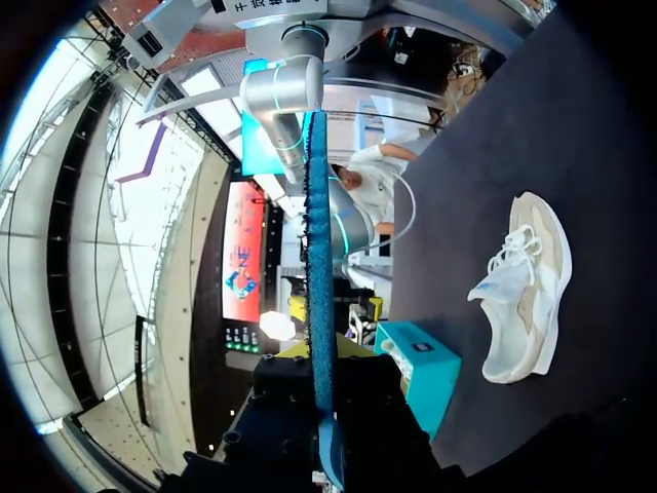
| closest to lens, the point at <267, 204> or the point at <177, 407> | the point at <177, 407> |
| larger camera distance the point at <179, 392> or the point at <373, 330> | the point at <179, 392> |
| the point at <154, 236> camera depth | 376 cm |
